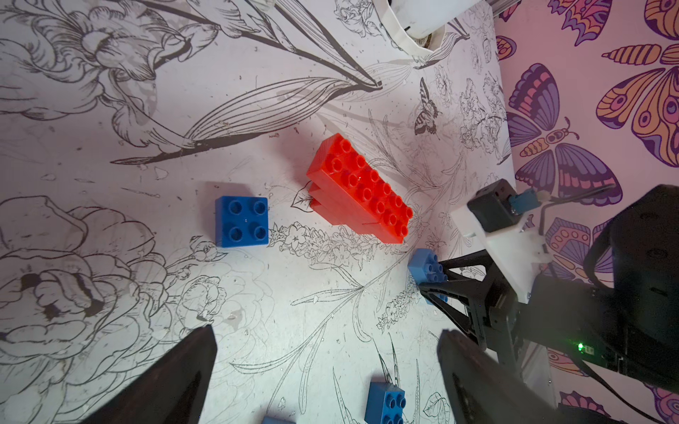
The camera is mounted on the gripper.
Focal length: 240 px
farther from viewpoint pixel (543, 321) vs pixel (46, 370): pixel (543, 321)
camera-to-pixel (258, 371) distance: 0.176 metres
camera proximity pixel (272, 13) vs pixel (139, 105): pixel (139, 105)
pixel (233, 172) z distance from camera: 0.178 metres
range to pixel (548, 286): 0.207 metres
